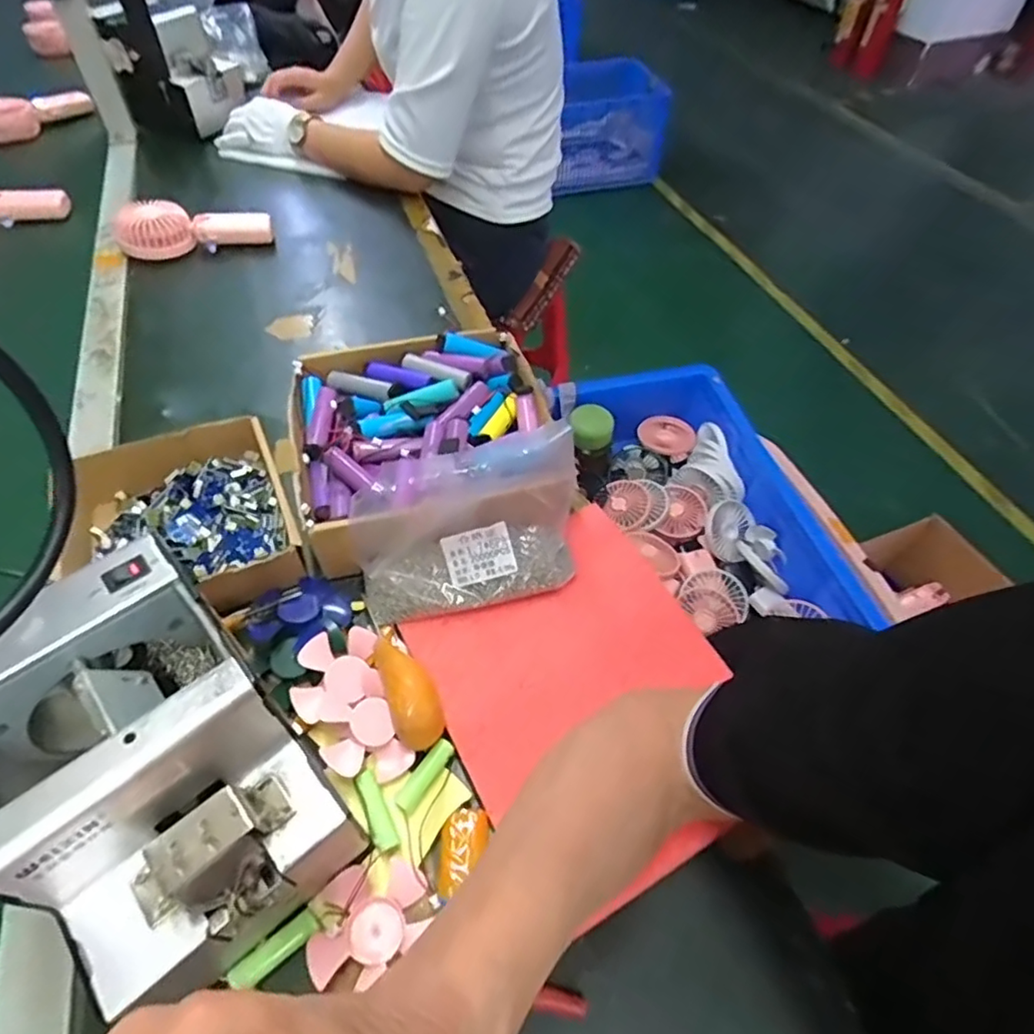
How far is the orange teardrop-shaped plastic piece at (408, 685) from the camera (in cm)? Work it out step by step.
Edges: (388, 637), (426, 751)
Physical size ≈ 8.4 cm
Size in pixels = sqrt((426 - 388)^2 + (751 - 637)^2) = 120 px
Focal length ≈ 610 px
Distance = focal length * physical size / size in pixels = 610 * 8.4 / 120 = 42.7 cm
